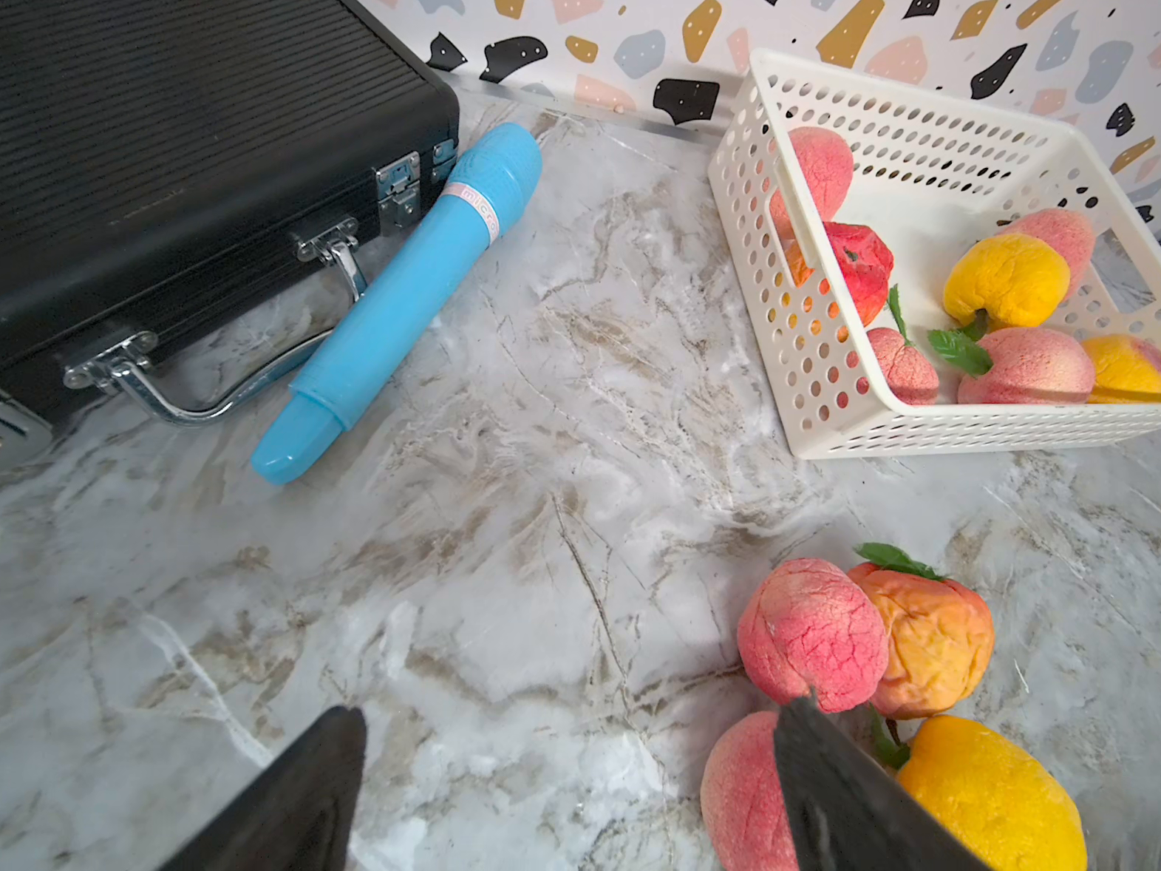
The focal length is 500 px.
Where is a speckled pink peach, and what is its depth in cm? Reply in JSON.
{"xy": [812, 638], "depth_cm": 21.2}
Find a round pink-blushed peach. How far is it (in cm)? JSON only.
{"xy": [743, 804], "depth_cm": 19.3}
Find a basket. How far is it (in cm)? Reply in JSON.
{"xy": [960, 166], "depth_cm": 43.3}
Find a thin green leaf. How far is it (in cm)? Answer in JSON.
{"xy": [882, 554], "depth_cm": 26.4}
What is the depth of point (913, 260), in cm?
42.4
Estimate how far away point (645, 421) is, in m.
0.296
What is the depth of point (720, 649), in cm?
25.8
